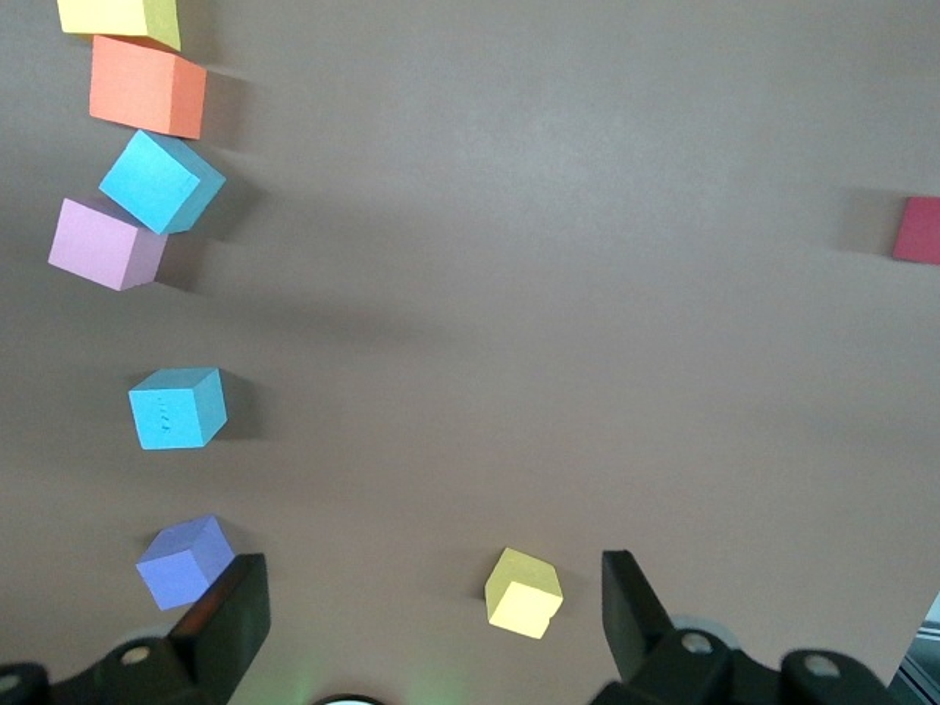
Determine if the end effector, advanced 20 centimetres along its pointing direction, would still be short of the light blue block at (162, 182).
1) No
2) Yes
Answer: 2)
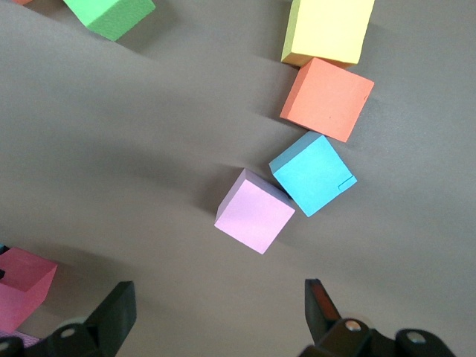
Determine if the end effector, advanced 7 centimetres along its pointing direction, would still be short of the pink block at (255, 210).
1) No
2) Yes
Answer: 2)
